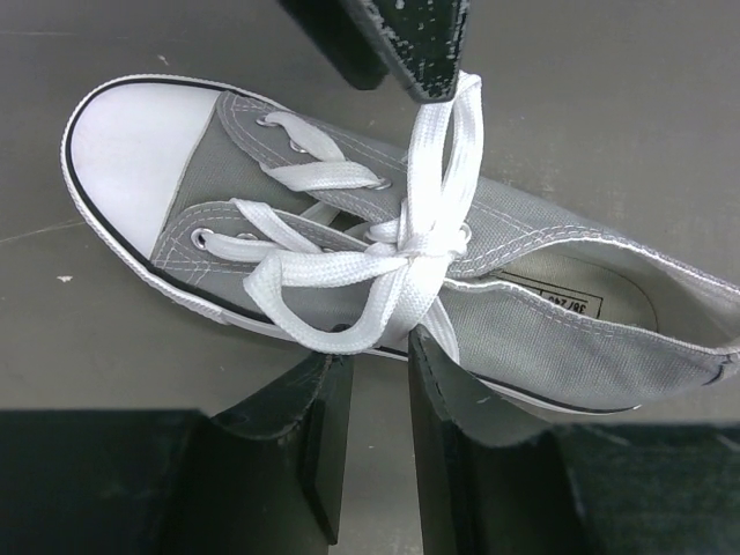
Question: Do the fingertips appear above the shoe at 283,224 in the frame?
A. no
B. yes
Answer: A. no

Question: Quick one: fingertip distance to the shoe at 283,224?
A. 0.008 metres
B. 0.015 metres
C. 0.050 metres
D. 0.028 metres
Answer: C. 0.050 metres

